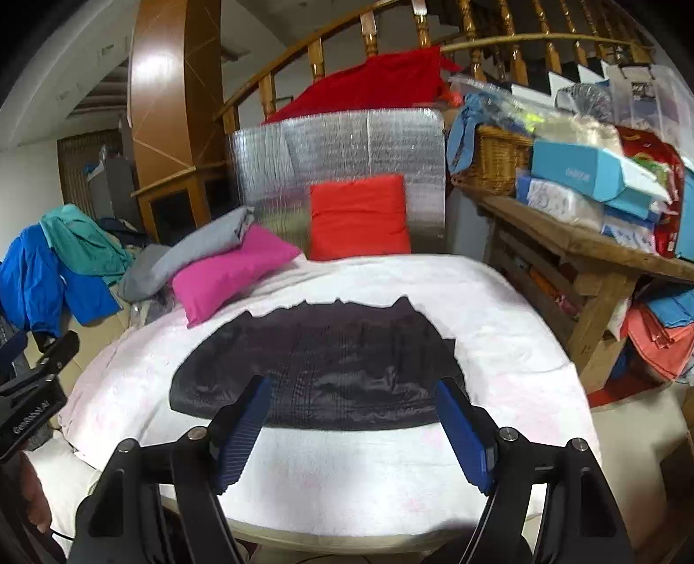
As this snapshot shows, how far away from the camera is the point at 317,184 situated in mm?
1181

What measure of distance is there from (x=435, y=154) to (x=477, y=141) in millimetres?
377

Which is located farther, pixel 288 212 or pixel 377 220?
pixel 288 212

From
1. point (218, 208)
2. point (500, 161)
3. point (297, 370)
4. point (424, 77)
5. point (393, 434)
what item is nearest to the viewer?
point (393, 434)

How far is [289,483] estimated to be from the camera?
11.86 inches

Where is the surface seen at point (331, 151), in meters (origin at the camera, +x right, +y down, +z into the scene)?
(-0.070, -0.585, 1.105)

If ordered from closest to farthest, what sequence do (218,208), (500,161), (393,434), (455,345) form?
(393,434), (455,345), (500,161), (218,208)

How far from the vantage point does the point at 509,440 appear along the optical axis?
66mm

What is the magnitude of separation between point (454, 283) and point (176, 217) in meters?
1.220

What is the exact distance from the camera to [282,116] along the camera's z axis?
1036mm

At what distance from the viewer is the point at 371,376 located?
39.3 cm

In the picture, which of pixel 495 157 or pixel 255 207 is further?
pixel 255 207

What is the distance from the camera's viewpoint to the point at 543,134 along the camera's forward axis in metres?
0.529

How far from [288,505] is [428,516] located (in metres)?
0.195

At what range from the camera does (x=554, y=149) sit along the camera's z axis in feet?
1.533

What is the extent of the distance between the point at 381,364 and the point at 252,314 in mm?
427

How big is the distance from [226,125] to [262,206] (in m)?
0.503

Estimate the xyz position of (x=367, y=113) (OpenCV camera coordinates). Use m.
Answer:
(0.084, -0.727, 0.997)

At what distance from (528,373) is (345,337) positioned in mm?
366

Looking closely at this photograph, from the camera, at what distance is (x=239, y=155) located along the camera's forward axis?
1.123m

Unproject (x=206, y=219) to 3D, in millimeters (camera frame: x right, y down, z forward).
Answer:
(-638, -296, 1092)

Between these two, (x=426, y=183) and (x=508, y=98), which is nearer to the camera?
(x=508, y=98)

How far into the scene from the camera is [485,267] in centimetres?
81.9
